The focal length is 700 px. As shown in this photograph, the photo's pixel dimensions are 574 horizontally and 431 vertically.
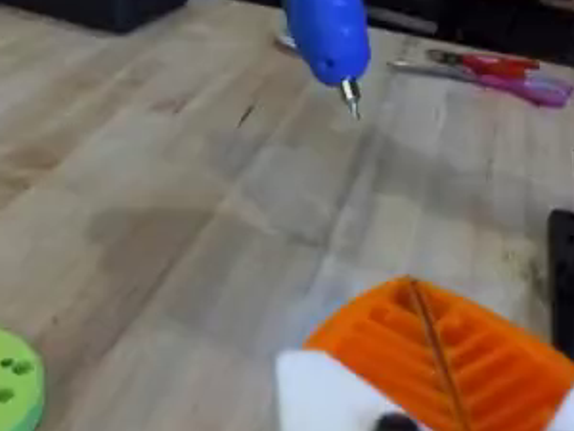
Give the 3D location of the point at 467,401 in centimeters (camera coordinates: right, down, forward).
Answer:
(3.3, 3.4, 12.9)

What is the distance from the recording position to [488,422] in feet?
0.409

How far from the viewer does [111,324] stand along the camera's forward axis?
0.404 meters

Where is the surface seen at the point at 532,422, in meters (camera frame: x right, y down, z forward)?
(0.043, 0.036, 0.123)

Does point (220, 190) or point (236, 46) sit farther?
point (236, 46)

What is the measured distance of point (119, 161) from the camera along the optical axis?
56.8cm

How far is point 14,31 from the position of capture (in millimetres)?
781

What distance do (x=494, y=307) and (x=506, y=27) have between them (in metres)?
1.718

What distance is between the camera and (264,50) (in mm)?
826

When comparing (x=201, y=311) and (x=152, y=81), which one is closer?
(x=201, y=311)

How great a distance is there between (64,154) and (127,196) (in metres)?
0.082

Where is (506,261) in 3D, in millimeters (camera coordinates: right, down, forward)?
(159, 34, 518)

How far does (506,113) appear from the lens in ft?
2.472

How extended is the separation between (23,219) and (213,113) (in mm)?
237

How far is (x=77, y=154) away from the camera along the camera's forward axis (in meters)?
0.568

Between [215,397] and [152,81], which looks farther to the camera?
[152,81]

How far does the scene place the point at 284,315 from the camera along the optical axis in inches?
17.02

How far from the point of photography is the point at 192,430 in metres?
0.346

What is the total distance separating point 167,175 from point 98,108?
5.27 inches

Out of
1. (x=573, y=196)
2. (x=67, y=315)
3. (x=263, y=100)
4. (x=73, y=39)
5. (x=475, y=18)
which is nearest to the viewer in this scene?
(x=67, y=315)

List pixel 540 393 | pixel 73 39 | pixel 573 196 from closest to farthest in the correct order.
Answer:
pixel 540 393 → pixel 573 196 → pixel 73 39

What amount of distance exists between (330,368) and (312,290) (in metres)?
0.329

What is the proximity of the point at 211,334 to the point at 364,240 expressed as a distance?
158 millimetres
